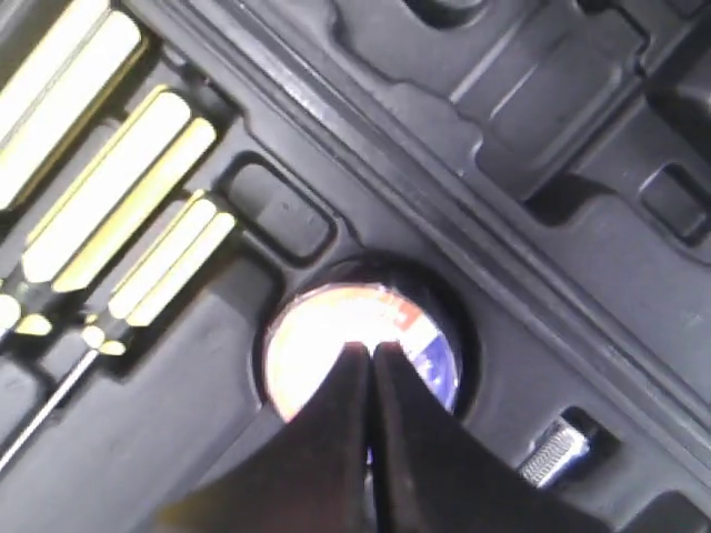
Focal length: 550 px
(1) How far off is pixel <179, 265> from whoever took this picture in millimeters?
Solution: 148 mm
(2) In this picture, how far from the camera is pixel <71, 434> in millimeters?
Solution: 154 mm
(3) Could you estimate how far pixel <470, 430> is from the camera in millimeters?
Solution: 154 mm
